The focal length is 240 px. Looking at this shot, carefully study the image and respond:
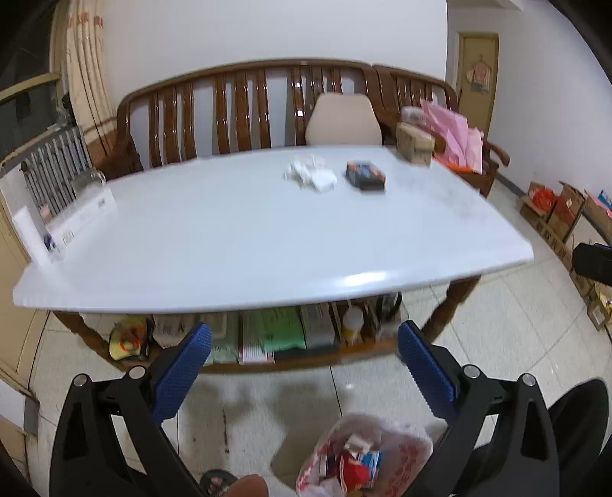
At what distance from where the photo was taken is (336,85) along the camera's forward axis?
116.0 cm

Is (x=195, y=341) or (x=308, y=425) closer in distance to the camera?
(x=195, y=341)

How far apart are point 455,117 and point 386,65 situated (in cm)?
65.5

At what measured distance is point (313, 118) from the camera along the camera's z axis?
1.132m

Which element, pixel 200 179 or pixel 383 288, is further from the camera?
pixel 200 179

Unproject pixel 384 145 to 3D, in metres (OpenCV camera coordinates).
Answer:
(0.435, -0.609, 1.121)

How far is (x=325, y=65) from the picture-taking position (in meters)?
1.072

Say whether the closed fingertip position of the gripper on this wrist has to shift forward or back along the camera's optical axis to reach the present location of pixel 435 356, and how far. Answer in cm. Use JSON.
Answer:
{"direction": "back", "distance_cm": 5.5}

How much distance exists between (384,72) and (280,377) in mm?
1703

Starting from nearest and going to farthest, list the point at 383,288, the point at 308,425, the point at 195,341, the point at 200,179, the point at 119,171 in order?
the point at 195,341, the point at 383,288, the point at 200,179, the point at 308,425, the point at 119,171

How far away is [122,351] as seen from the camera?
16.87 inches

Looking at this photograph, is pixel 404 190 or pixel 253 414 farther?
pixel 253 414

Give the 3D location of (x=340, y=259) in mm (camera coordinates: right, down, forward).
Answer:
(42, 2, 270)

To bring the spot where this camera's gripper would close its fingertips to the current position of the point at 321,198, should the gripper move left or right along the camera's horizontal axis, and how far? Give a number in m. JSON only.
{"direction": "right", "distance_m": 0.029}

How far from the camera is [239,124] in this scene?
3.857ft

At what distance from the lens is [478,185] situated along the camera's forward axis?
107.1 centimetres

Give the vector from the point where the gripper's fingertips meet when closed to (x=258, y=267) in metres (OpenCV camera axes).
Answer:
(-0.052, -0.024, 0.133)

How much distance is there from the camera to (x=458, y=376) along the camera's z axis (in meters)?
0.063

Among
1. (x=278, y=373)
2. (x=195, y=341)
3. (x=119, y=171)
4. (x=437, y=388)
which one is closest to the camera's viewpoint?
(x=437, y=388)

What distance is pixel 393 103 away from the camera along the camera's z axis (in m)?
1.160

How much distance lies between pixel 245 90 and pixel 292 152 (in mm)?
963

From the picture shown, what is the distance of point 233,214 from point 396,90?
5.045 ft

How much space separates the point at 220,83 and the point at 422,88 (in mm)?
1368

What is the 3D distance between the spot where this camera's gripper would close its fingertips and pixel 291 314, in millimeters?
426

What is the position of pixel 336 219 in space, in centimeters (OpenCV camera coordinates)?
(4.5, -5.4, 32.7)

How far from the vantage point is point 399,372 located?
0.638 meters

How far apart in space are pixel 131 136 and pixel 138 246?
4.544 ft
